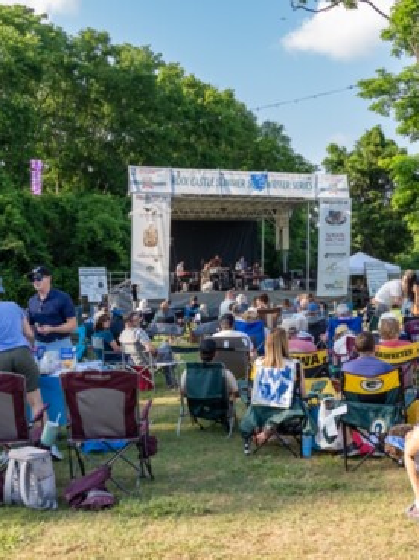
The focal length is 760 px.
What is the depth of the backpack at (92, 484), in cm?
446.1
